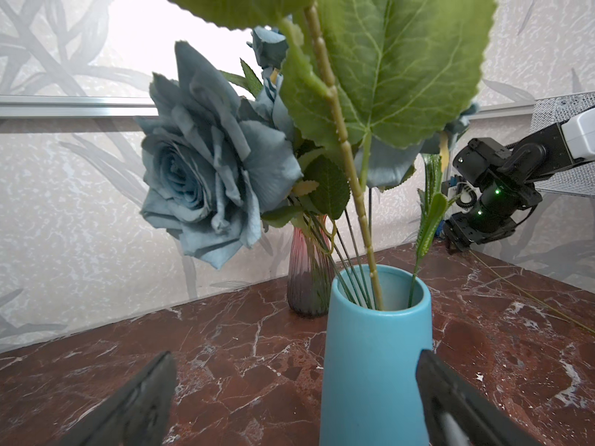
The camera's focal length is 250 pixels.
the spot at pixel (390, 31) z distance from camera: 9.1 centimetres
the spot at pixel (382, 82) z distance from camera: 9.6 centimetres
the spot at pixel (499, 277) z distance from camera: 60.9 centimetres
